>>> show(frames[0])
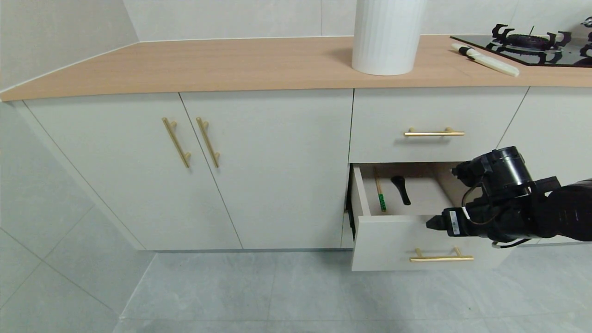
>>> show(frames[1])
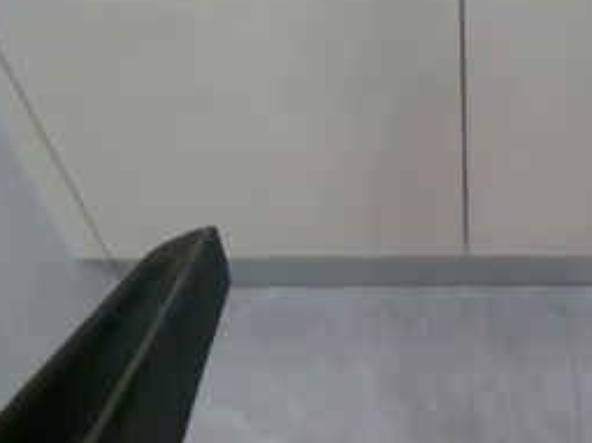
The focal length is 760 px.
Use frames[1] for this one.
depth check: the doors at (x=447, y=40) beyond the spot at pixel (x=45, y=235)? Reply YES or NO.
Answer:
NO
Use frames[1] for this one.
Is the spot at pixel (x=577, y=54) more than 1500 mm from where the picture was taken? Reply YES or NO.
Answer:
NO
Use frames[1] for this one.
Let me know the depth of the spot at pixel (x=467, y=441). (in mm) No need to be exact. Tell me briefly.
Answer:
I'd estimate 828 mm.
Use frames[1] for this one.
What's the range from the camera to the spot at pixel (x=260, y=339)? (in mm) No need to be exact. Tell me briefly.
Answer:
It's about 984 mm away.
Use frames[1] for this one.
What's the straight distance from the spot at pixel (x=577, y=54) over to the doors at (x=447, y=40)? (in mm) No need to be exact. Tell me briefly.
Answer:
Roughly 115 mm.
